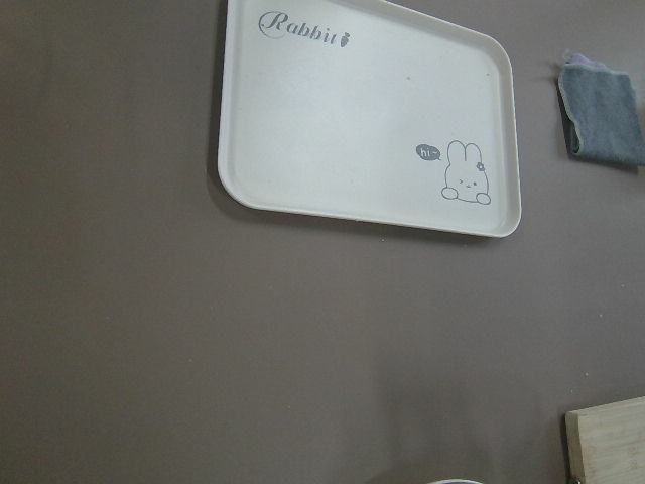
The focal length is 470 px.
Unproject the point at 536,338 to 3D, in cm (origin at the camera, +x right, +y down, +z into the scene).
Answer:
(21.6, 9.5, 47.2)

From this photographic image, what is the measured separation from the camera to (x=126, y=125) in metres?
0.351

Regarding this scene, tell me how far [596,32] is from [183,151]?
55.1cm

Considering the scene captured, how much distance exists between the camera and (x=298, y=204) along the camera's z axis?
39.2 cm

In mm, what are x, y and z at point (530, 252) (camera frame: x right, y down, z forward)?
(217, 9, 488)

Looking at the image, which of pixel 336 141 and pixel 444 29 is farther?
pixel 444 29

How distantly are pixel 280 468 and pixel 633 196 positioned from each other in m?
0.518

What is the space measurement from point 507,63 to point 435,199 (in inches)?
7.59

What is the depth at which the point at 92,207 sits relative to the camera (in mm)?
332

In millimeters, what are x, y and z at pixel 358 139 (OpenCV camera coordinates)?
(33, -95, 427)

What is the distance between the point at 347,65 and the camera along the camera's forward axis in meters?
0.437

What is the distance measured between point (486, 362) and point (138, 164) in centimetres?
35.1

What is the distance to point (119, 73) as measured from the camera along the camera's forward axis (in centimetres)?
35.5

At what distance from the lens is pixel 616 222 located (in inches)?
21.63

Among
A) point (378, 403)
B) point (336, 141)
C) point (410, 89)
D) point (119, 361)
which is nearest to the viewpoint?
point (119, 361)

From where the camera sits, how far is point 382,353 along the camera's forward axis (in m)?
0.402

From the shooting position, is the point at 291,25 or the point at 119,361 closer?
the point at 119,361

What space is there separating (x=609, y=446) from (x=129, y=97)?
1.781 ft

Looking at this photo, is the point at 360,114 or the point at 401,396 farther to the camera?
the point at 360,114

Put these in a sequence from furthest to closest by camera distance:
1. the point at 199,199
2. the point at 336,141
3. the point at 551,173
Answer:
the point at 551,173 > the point at 336,141 > the point at 199,199

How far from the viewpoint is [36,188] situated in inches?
12.61

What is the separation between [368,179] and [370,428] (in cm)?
21.3

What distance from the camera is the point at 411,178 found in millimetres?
443
